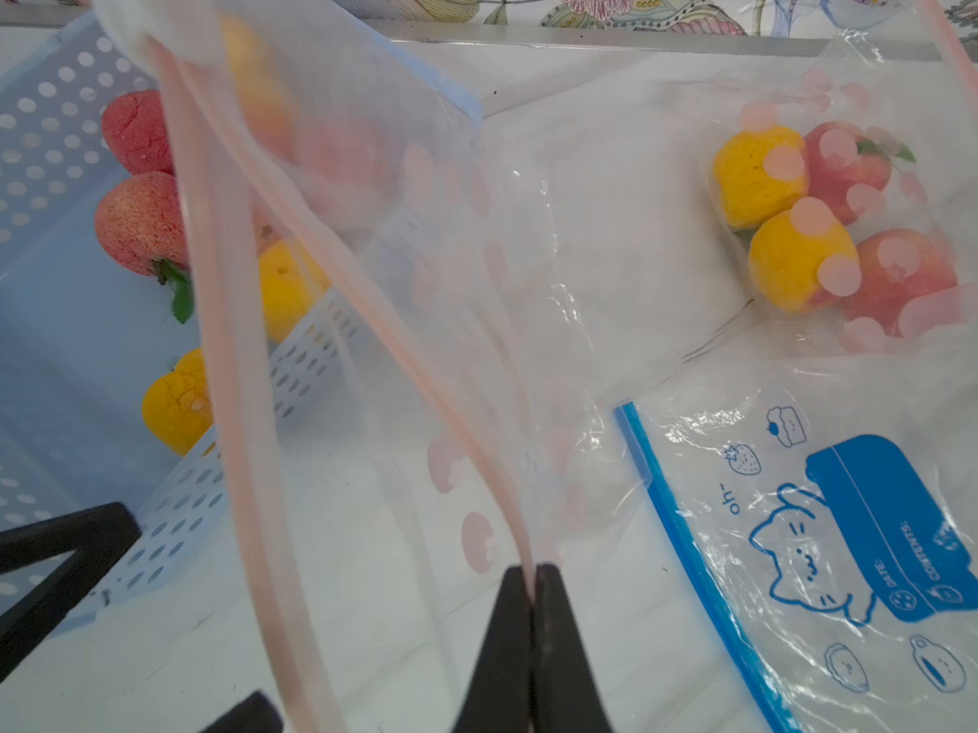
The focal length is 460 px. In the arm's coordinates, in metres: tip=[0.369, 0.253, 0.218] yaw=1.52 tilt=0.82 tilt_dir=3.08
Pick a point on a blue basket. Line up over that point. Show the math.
Blue basket: at (33, 338)
Going straight down, the gripper lands at: (523, 545)
Gap right in the image ≈ -0.331 m
Gap up in the image ≈ 0.115 m
Image right, in the arm's axes = (cos(yaw), sin(yaw)) = (cos(1.52), sin(1.52)) = (0.051, 0.999)
Image up, in the arm's axes = (-sin(yaw), cos(yaw)) = (-0.999, 0.051)
Move = gap right * image right + gap up * image up = -0.331 * (0.051, 0.999) + 0.115 * (-0.999, 0.051) = (-0.132, -0.325) m
Target = tip + move = (0.369, 0.253) + (-0.132, -0.325) = (0.237, -0.072) m
Distance to move = sqrt((-0.132)^2 + (-0.325)^2) = 0.351 m
Lined up before moving (within 0.02 m)? 0.351 >= 0.02, so no
